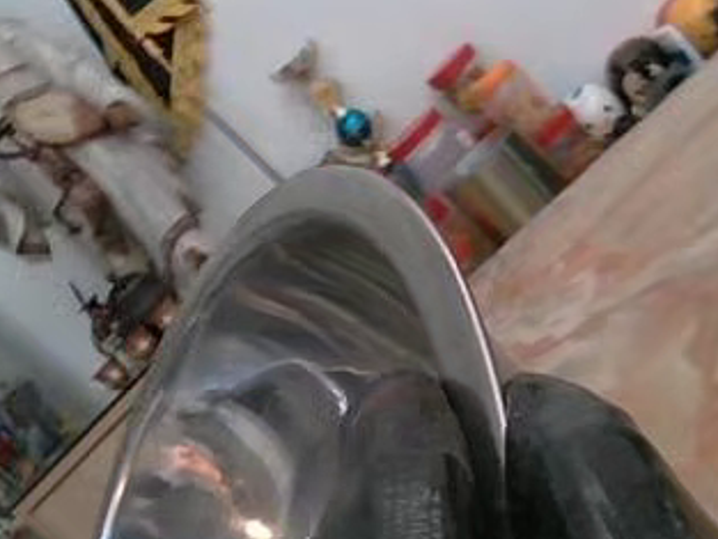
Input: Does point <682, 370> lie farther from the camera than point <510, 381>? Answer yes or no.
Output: yes
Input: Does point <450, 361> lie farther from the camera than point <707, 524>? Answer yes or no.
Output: yes
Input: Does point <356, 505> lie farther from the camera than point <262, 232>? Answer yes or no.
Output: no
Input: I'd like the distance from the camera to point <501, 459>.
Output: 8.4 centimeters
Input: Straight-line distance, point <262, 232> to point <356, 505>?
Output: 10.6 centimeters
